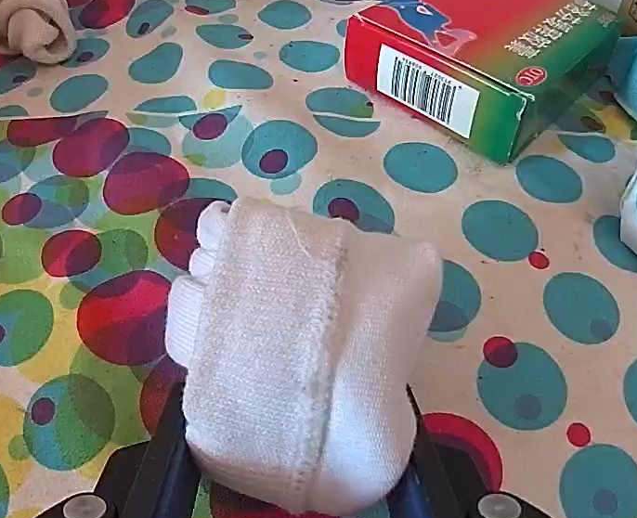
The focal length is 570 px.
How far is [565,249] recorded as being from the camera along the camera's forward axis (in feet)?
0.541

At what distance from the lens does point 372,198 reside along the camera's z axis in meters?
0.173

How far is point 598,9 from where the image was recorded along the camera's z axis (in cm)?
21.2

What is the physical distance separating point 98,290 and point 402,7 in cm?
14.5

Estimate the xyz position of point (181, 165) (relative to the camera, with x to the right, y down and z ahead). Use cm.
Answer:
(-4.4, -3.0, 17.9)

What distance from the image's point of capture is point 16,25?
0.657 ft

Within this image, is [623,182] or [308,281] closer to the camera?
[308,281]

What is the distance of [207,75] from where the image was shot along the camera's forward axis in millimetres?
208

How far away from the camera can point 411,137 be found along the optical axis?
19.4 centimetres

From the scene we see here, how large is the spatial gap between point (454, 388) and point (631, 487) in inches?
2.11

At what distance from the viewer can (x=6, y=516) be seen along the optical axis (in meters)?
0.107

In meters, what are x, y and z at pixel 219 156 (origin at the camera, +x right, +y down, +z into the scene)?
(-0.032, -0.033, 0.182)

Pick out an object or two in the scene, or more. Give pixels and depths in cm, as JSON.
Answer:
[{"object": "small beige rolled sock", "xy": [24, 4], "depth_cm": 19.9}]

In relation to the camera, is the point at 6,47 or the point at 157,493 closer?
the point at 157,493

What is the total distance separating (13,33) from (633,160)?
25.6 cm

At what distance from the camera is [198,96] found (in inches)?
7.94
